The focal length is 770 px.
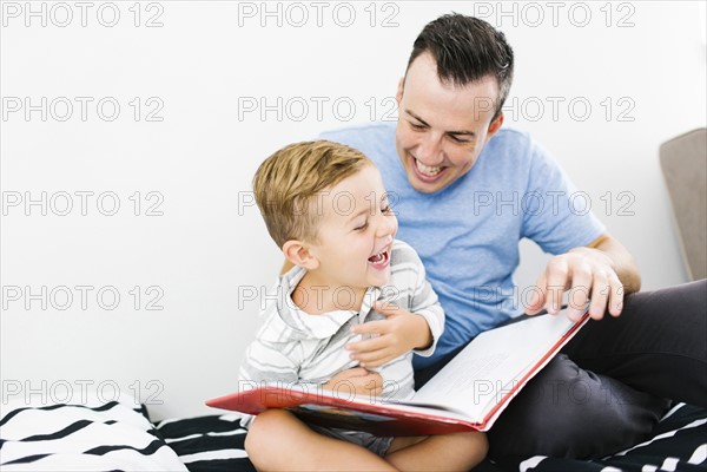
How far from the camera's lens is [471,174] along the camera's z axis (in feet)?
4.85

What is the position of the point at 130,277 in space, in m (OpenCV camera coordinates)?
(-0.47, 0.09, 1.64)

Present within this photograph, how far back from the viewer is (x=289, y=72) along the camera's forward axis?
167 cm

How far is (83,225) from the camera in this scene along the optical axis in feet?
5.28

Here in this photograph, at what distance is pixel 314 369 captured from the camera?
1191 mm

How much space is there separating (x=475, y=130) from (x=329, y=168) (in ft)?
1.09

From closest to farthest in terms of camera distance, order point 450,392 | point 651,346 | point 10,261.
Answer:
point 450,392 < point 651,346 < point 10,261

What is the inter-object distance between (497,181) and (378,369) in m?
0.47

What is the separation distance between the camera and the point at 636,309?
1290 mm

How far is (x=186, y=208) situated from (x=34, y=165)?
32 cm

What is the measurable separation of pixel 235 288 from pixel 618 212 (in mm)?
948

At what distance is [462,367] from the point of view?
1.20 metres

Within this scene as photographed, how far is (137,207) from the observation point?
162 centimetres

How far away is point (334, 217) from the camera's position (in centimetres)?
116

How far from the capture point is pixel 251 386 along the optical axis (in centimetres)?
112

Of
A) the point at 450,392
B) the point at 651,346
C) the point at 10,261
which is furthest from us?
the point at 10,261

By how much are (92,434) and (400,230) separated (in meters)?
0.65

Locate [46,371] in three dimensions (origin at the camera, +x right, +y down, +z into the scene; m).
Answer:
(-0.65, 0.28, 1.63)

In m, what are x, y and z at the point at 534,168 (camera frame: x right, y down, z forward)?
(0.35, -0.13, 1.49)

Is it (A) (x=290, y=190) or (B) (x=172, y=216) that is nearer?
(A) (x=290, y=190)

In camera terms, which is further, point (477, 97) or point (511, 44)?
point (511, 44)

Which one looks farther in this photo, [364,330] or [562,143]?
[562,143]

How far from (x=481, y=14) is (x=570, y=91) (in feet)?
0.93
